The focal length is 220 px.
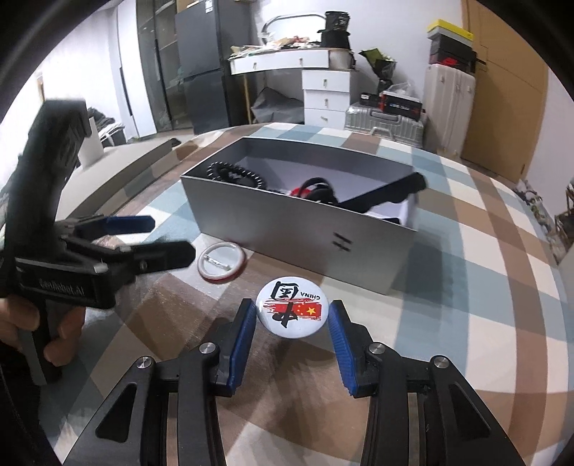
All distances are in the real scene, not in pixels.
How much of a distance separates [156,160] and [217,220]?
0.25 metres

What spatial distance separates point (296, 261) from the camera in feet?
0.56

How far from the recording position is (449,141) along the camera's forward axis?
1.04 meters

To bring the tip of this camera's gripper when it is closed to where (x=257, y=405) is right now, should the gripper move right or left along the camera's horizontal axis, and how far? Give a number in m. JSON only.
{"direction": "left", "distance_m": 0.022}

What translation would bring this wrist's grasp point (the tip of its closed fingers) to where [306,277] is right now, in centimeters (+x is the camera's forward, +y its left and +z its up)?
(3.8, -0.9, 1.4)

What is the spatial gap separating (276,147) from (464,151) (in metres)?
2.06

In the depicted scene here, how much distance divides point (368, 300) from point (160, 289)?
0.17 m

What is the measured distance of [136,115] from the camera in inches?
77.03

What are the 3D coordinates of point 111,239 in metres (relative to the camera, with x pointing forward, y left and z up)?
(0.208, 0.229, 0.011)

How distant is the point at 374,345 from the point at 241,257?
0.424ft

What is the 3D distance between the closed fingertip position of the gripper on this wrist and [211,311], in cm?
6.4

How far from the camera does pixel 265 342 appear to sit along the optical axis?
0.13 meters

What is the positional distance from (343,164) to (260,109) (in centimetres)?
179.0

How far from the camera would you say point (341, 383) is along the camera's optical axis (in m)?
0.11

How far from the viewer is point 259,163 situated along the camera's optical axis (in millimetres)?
236

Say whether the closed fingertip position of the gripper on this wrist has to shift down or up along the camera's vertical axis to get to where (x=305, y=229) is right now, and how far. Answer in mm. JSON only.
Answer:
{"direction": "up", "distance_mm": 49}

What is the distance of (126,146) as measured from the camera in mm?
368

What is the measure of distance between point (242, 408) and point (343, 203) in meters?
0.15

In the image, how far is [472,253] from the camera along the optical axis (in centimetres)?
17.5

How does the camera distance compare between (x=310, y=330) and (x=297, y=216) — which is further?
(x=297, y=216)

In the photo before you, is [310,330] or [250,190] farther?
[250,190]

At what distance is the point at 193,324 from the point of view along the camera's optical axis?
140mm

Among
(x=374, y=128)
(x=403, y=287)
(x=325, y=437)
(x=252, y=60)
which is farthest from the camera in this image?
(x=252, y=60)

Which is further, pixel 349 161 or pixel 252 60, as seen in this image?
pixel 252 60

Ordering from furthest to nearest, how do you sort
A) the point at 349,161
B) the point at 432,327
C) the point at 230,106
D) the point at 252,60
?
the point at 230,106, the point at 252,60, the point at 349,161, the point at 432,327

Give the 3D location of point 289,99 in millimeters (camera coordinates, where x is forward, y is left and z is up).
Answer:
(1661, 34, 1341)

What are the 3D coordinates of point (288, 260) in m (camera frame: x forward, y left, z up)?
(0.174, 0.004, -0.009)
